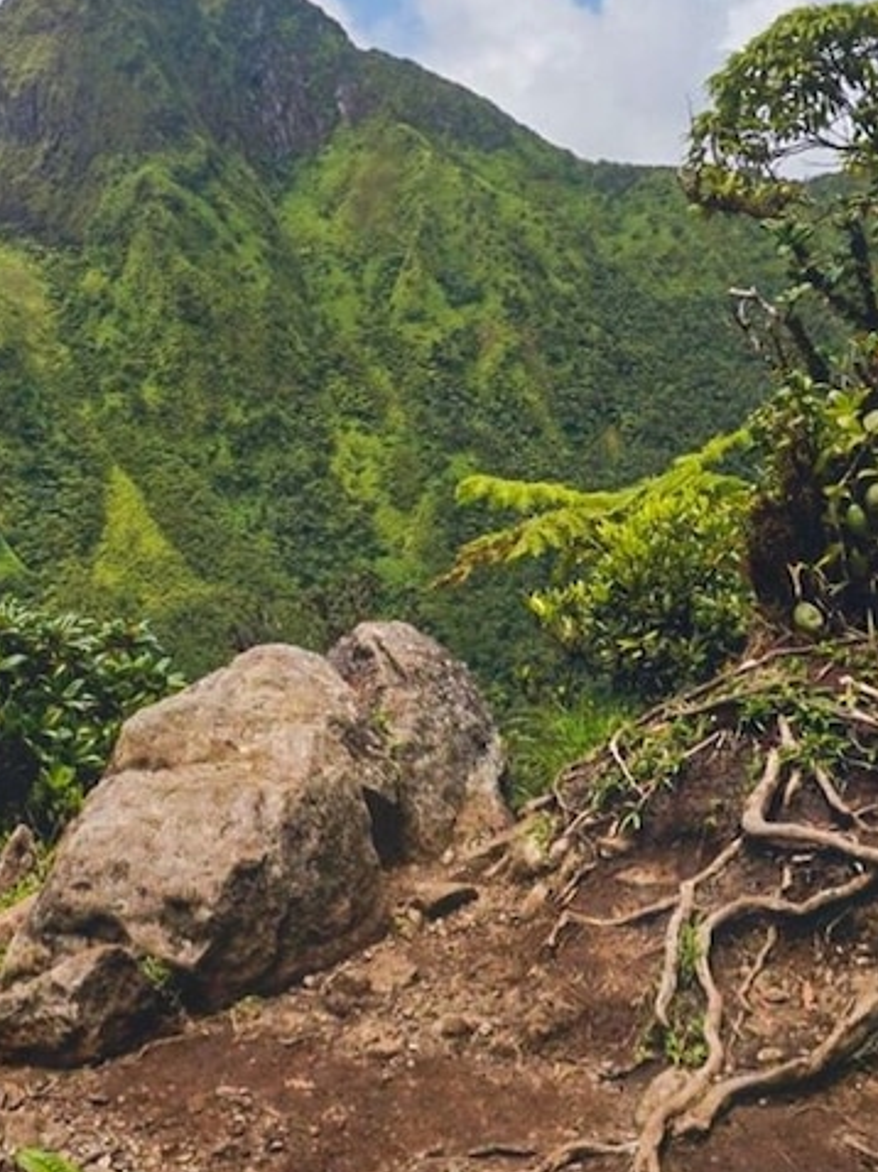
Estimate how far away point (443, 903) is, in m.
6.426
